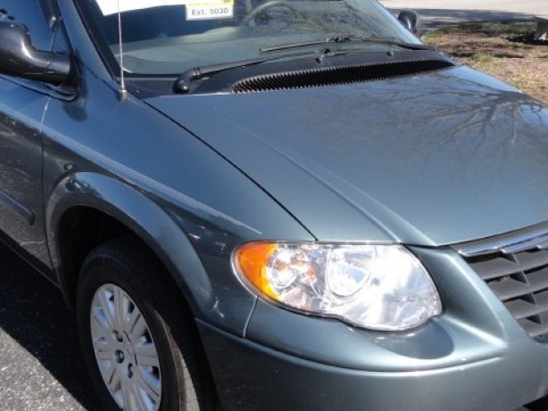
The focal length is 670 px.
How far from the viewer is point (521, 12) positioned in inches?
682

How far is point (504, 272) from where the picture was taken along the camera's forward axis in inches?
71.9

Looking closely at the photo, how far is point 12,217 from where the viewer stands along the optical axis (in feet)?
9.00

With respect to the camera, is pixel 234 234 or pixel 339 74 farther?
pixel 339 74

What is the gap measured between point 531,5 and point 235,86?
20.1 metres

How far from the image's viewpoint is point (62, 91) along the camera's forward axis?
2.36 metres

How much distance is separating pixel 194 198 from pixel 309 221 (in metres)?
0.34

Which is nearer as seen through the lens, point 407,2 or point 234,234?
point 234,234

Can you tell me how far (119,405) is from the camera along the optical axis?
235 centimetres

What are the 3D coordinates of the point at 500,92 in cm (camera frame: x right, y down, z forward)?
(90, -45, 271)

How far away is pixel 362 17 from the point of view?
125 inches

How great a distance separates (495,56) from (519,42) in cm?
160

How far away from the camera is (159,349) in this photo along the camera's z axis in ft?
6.59

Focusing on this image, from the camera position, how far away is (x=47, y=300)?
3.30 metres

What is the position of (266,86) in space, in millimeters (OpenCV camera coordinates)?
(-28, -422, 2352)

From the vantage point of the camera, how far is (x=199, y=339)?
1929mm

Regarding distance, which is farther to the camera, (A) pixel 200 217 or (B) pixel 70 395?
(B) pixel 70 395

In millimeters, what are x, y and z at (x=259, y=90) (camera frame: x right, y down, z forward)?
(-52, -400, 2312)

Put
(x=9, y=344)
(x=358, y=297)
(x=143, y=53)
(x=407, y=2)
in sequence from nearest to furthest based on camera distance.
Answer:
1. (x=358, y=297)
2. (x=143, y=53)
3. (x=9, y=344)
4. (x=407, y=2)

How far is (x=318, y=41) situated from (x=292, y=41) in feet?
0.39

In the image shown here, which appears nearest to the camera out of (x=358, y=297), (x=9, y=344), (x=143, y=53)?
(x=358, y=297)

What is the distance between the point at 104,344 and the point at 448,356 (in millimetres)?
1197

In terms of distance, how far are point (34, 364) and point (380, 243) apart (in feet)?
5.74
